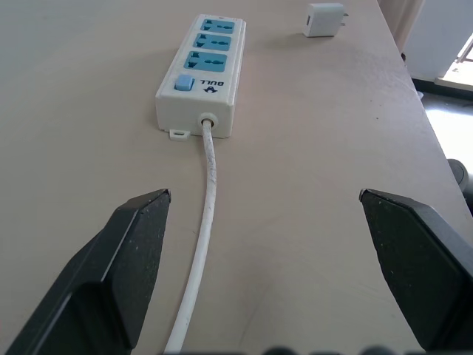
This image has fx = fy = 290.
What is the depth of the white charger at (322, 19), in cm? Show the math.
Real span: about 4.7 cm
Endpoints: (306, 19), (342, 19)
Apparent span = 342 - 306 = 36 px
Distance from the camera = focal length * real span / apparent span = 290 * 4.7 / 36 = 37.9 cm
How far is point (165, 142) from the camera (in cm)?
21.9
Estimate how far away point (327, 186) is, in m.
0.20
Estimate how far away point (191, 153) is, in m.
0.21
